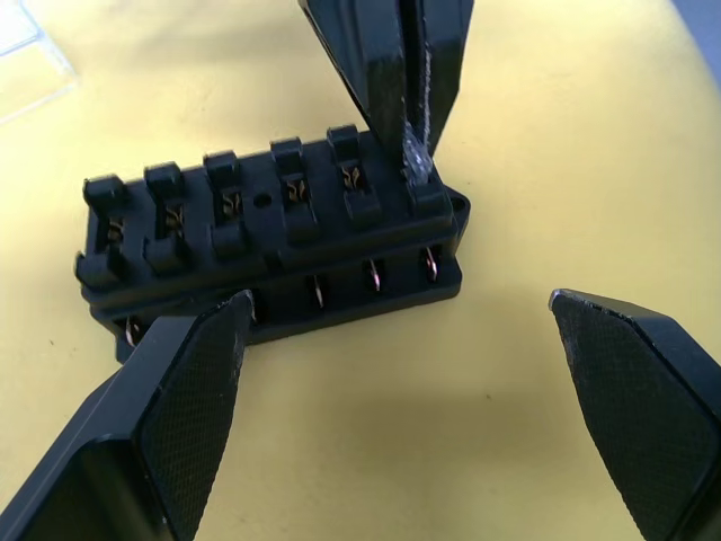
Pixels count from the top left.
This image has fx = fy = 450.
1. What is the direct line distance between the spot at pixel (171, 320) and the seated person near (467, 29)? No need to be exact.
This photo doesn't show any seated person.
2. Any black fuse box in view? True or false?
True.
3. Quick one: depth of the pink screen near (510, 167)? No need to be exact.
I don't see any pink screen in this image.
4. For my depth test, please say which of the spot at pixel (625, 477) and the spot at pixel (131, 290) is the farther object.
The spot at pixel (131, 290).
